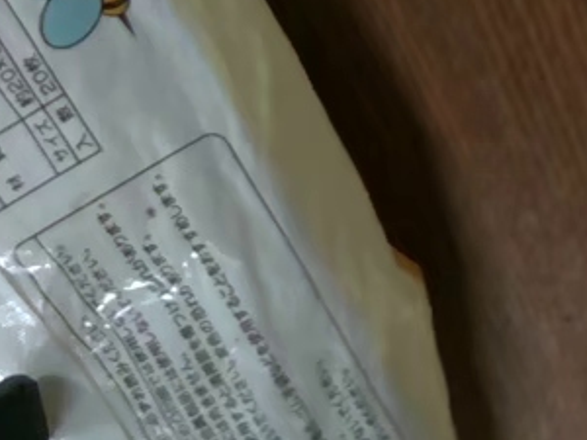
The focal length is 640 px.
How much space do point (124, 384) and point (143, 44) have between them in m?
0.054

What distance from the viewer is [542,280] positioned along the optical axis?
0.130 meters

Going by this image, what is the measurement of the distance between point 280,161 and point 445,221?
1.81 inches

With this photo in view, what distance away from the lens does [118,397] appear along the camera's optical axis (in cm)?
10.7

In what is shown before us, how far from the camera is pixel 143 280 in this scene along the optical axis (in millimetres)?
101

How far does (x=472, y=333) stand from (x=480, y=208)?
2.8 cm

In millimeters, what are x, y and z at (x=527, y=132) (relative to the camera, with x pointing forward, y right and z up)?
(120, 46, 17)

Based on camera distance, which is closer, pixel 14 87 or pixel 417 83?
pixel 14 87

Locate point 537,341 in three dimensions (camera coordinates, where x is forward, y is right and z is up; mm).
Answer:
(134, 53, -26)

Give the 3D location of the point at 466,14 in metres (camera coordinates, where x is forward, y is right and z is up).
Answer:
(0.114, 0.032, 0.038)

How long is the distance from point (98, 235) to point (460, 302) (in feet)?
0.247

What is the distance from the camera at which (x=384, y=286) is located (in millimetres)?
108

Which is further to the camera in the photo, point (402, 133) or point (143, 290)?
point (402, 133)

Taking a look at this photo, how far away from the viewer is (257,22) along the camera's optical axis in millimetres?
96

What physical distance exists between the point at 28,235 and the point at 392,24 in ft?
0.238

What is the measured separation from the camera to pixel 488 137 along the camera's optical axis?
121mm

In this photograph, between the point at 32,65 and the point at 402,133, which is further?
the point at 402,133

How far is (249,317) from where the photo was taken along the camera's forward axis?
0.337 feet

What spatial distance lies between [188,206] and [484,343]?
0.075m

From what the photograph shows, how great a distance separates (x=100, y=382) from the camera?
10.6cm

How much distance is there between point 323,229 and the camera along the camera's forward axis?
102 mm
